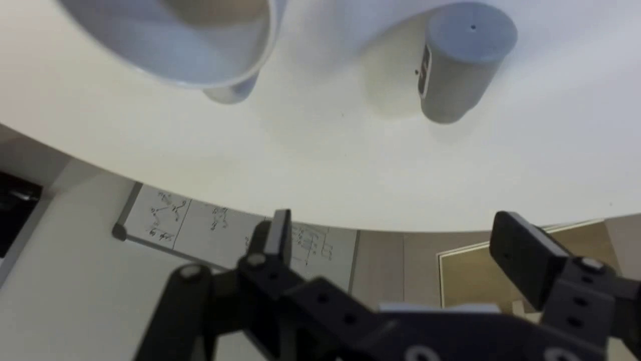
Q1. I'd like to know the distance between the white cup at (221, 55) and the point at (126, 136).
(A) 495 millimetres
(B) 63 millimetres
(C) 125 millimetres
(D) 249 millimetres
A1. D

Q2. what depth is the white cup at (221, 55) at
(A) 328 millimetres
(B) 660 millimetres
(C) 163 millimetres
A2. C

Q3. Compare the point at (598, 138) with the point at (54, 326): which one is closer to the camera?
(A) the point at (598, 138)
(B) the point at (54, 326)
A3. A

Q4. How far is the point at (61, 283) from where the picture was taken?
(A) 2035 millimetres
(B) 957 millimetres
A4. B

